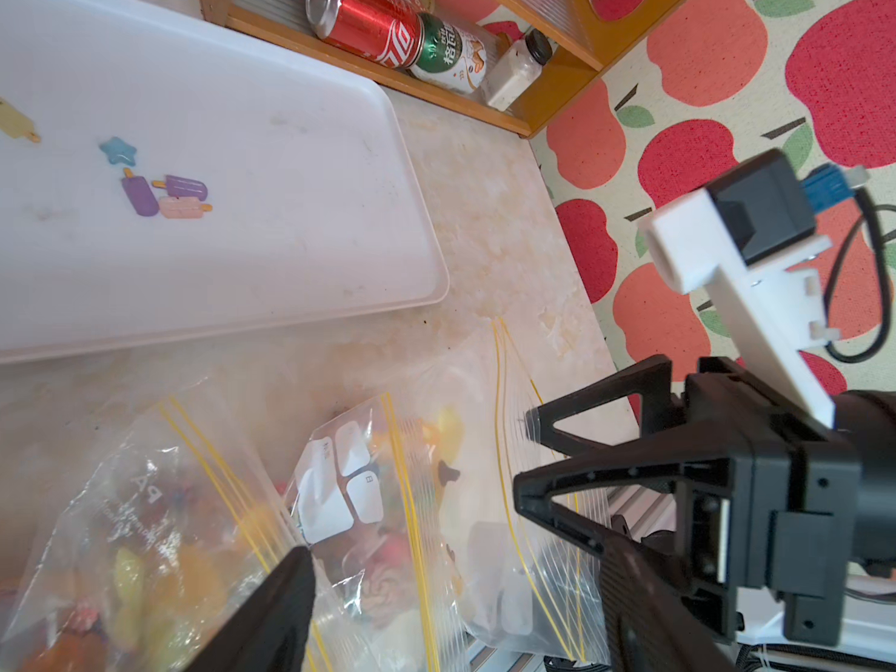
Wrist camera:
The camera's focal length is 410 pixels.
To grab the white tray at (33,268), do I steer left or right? left
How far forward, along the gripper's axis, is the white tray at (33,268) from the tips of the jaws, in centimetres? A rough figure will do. about 17 centimetres
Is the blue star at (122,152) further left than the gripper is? yes
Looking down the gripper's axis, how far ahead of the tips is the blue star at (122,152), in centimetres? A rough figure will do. about 26 centimetres
